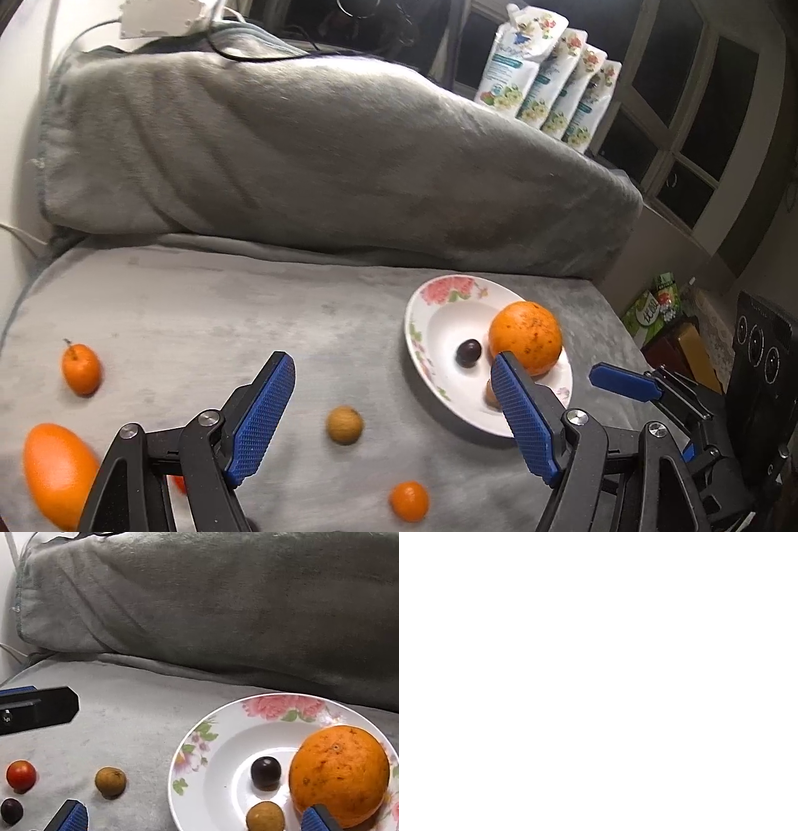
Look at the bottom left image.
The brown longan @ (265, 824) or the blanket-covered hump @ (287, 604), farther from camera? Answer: the blanket-covered hump
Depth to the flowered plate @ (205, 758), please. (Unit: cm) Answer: around 23.9 centimetres
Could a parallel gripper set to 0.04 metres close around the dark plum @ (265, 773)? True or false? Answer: true
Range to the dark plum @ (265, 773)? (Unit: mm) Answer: around 220 millimetres
